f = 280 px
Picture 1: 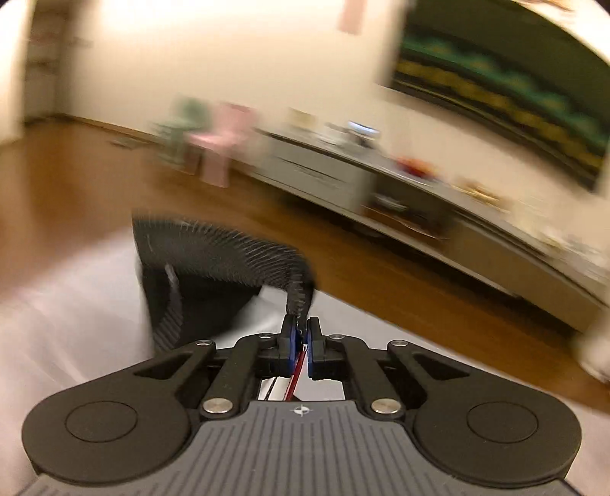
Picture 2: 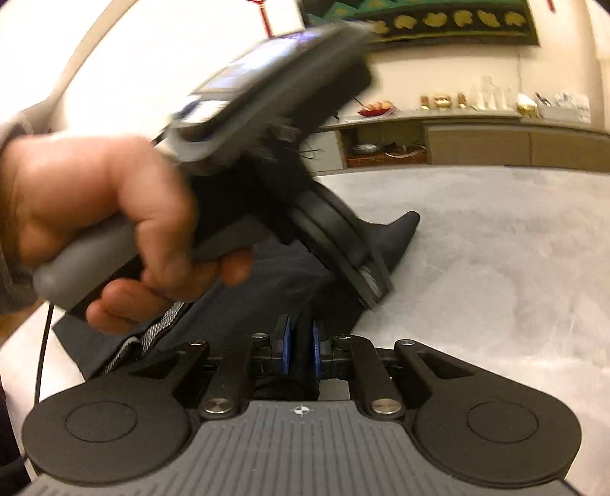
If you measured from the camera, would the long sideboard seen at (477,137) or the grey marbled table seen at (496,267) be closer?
The grey marbled table.
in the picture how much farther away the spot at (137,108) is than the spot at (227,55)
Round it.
0.6m.
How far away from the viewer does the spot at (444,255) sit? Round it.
0.3m.
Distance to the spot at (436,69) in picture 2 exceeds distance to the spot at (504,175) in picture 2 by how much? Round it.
0.8m.
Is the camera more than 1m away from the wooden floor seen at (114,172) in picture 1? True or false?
True.
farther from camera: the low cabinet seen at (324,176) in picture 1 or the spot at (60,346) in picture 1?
The low cabinet seen at (324,176) in picture 1.
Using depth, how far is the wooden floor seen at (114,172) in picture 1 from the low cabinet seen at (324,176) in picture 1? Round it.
1.5m.
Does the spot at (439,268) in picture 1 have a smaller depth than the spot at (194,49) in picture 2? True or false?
True.
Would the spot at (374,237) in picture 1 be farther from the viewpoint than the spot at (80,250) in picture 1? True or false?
True.
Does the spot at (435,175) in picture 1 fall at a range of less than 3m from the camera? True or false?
True.
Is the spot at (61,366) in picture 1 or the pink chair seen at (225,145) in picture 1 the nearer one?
The spot at (61,366) in picture 1.
